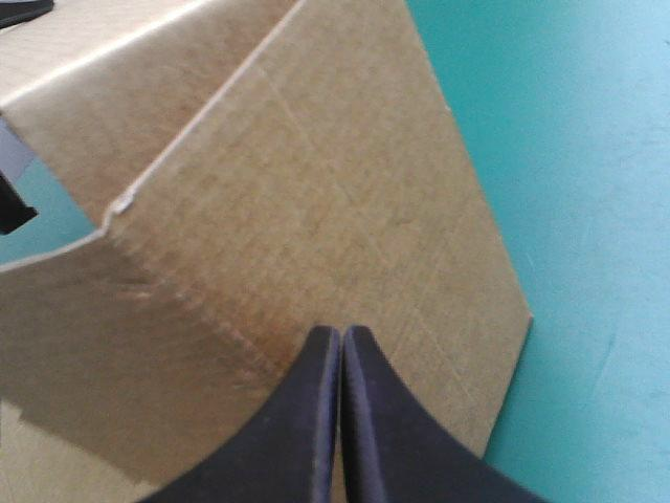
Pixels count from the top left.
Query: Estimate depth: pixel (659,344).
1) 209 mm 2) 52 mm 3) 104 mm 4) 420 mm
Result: 1) 209 mm
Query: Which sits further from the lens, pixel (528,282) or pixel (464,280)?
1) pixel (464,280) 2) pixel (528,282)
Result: 2) pixel (528,282)
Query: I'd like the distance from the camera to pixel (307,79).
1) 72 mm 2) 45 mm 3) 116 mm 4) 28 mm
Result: 3) 116 mm
